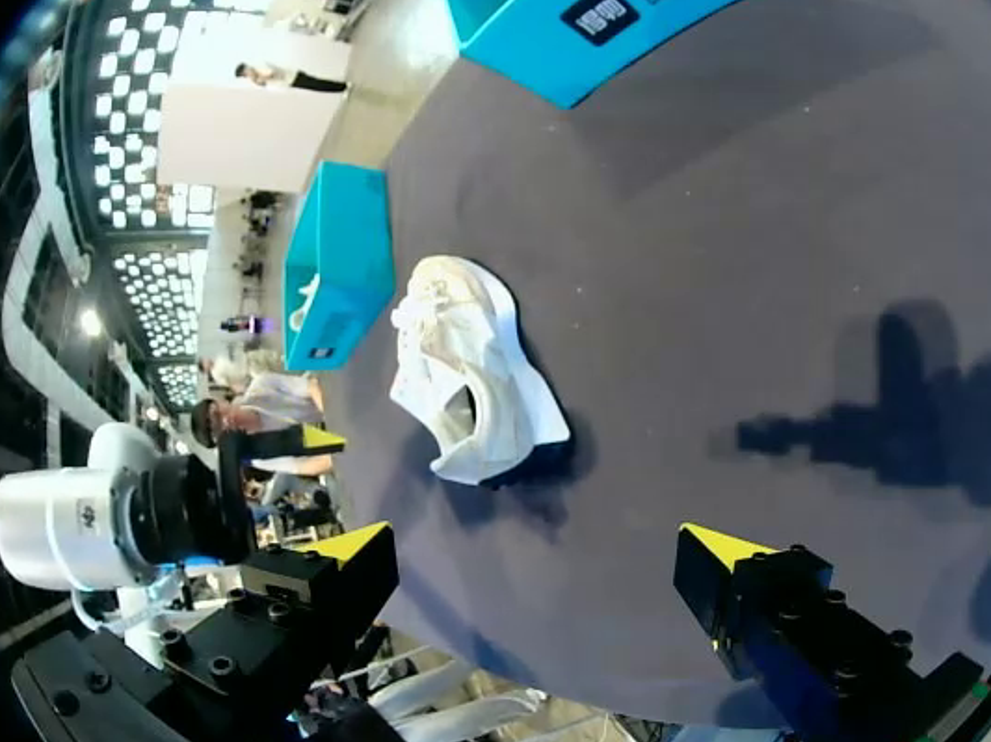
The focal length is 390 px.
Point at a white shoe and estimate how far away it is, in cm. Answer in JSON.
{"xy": [467, 382], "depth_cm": 33.7}
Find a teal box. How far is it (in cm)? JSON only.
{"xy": [339, 246], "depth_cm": 55.6}
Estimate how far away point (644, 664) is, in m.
0.307
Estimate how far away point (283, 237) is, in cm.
575.2
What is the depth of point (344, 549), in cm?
8.7
